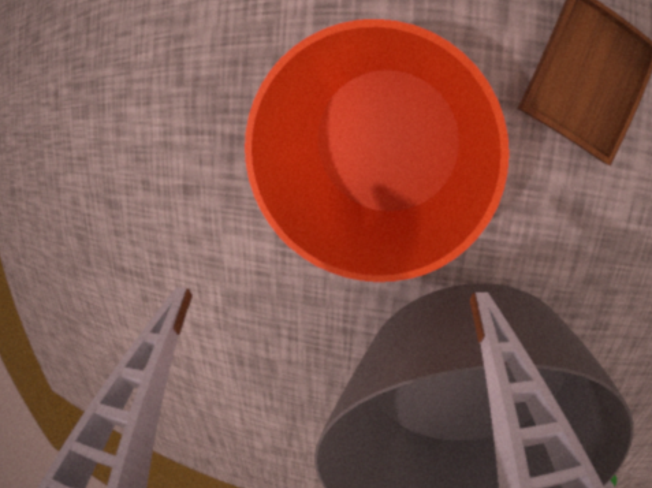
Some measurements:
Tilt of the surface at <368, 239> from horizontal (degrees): 78
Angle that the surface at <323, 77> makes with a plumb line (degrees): 14
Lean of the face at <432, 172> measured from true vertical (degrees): 90
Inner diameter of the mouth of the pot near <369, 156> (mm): 115
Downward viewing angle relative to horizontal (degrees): 63
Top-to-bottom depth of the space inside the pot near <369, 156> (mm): 67
